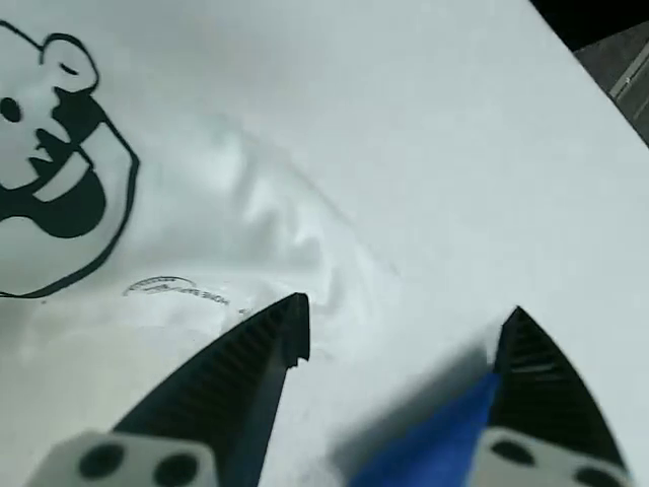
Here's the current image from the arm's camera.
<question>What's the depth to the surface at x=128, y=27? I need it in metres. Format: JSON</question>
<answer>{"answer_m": 0.239}</answer>
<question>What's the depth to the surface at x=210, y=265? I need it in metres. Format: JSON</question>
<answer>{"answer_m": 0.245}</answer>
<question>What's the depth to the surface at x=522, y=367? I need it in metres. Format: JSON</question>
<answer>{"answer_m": 0.097}</answer>
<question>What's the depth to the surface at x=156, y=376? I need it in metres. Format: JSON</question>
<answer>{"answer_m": 0.241}</answer>
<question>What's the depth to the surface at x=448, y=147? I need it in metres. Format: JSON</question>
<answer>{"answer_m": 0.275}</answer>
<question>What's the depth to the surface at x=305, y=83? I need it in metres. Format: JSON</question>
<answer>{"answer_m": 0.257}</answer>
